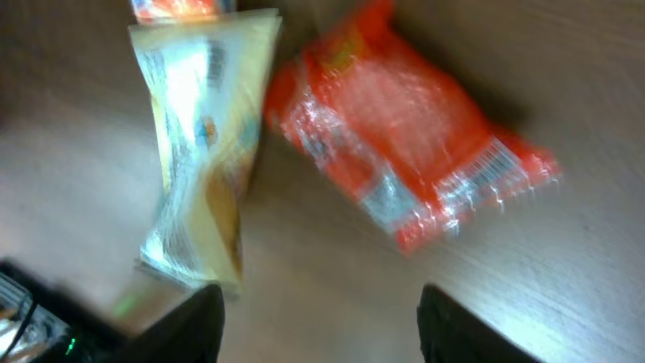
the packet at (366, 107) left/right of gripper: right
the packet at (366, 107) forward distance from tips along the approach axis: 4.5 inches
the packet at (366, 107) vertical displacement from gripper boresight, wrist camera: 1.2 inches up
